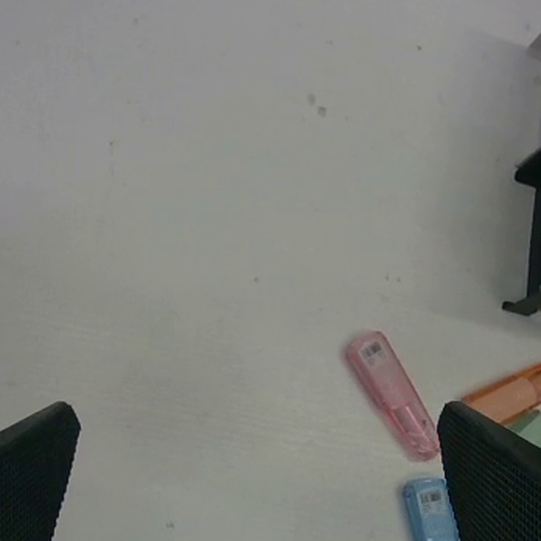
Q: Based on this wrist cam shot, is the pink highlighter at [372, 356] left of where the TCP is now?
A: Nope
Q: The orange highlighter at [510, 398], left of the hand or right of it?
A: Right
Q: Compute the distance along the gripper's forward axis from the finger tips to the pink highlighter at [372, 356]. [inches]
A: 6.2 inches
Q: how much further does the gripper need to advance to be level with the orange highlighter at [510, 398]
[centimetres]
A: 14.7 centimetres
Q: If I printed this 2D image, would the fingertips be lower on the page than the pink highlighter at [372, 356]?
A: Yep
